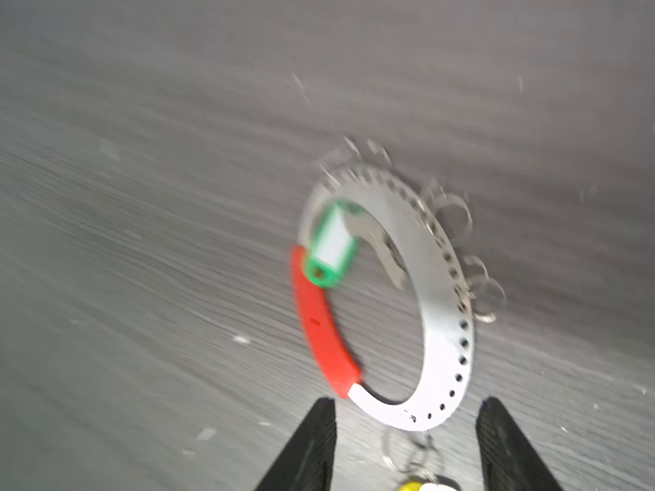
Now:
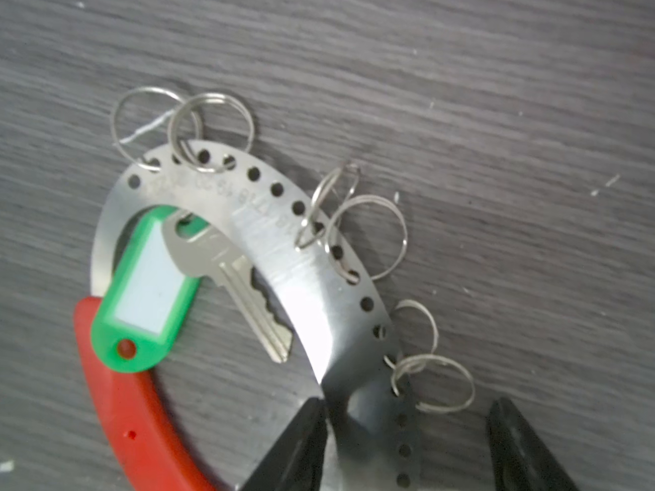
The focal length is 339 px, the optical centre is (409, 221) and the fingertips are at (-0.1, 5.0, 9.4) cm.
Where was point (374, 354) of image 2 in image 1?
[449, 285]
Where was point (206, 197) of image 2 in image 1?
[364, 195]
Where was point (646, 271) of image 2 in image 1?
[613, 242]
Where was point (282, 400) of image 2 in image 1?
[396, 308]
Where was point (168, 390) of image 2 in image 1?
[335, 301]
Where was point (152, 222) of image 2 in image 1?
[337, 206]
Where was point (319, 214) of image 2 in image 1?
[424, 207]
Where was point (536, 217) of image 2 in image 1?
[547, 209]
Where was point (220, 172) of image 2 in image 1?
[373, 182]
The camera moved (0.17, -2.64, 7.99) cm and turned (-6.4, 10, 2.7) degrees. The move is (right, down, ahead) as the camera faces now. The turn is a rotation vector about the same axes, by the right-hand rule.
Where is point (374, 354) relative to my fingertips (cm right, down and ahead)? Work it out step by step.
Same point in image 1: (449, 285)
Lens distortion: small
Corrected for the turn = (449, 285) rotated by (6.4, -10, -2.7) degrees = (391, 246)
Parallax in y = 246 − 354 = -108 px
Pixels from centre = 246 − 221 = 25 px
Depth = (focal length × move down − pixels from centre × move ahead) / parallax = (339 × (-2.64) − 25 × 7.99) / (-108) = (-894.96 − 199.75) / (-108) = -1094.71 / (-108) = 10.1 cm
Right of the camera ≈ -1.0 cm
Down from the camera ≈ 3.7 cm
From the fingertips = (right, down, depth) − fingertips = (-1.0, 3.7, 10.1) − (-0.1, 5.0, 9.4) = (-0.9, -1.3, 0.7) cm
Would the fingertips close on that exact spot? maybe
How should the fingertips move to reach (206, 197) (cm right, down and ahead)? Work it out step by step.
Same point in image 1: (364, 195)
Lens distortion: small
Corrected for the turn = (364, 195) rotated by (6.4, -10, -2.7) degrees = (298, 158)
Parallax in x = 298 − 206 = 92 px
Pixels from centre = 298 − 409 = -111 px
Depth = (focal length × move right − pixels from centre × move ahead) / parallax = (339 × 0.17 − (-111) × 7.99) / 92 = (57.63 − (-886.89)) / 92 = 944.52 / 92 = 10.3 cm
Right of the camera = (x − centre x) × depth / focal length = (206 − 409) × 10.3 / 339 = -6.2 cm
Down from the camera = (y − centre y) × depth / focal length = (197 − 221) × 10.3 / 339 = -0.7 cm
From the fingertips = (right, down, depth) − fingertips = (-6.2, -0.7, 10.3) − (-0.1, 5.0, 9.4) = (-6.1, -5.7, 0.9) cm
Would the fingertips close on that exact spot? no
